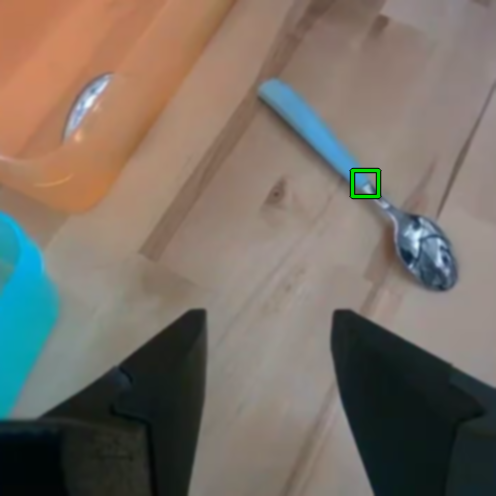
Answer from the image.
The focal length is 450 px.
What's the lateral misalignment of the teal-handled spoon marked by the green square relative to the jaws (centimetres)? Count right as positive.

6.6

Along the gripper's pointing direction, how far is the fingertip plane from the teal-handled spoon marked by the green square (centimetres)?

15.4

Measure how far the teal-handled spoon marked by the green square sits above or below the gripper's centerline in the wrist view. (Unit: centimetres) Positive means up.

0.4

